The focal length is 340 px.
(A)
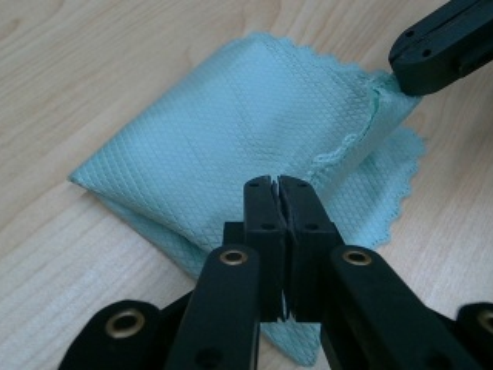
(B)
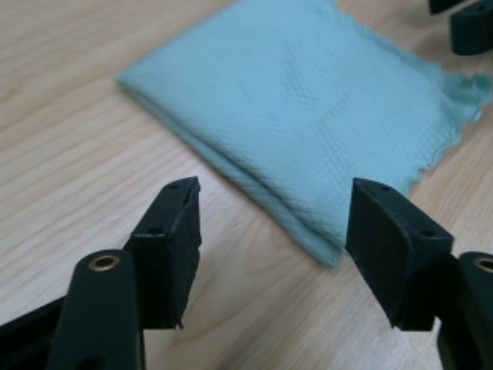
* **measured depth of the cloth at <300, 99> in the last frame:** 0.162 metres.
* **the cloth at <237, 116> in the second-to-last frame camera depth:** 0.157 metres.
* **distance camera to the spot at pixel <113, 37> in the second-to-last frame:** 0.201 metres.
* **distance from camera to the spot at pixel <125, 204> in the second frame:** 0.126 metres.
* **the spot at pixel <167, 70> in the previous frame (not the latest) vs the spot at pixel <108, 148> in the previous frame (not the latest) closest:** The spot at pixel <108, 148> in the previous frame (not the latest).
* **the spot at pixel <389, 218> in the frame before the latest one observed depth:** 0.155 metres.
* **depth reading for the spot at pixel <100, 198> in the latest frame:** 0.126 metres.
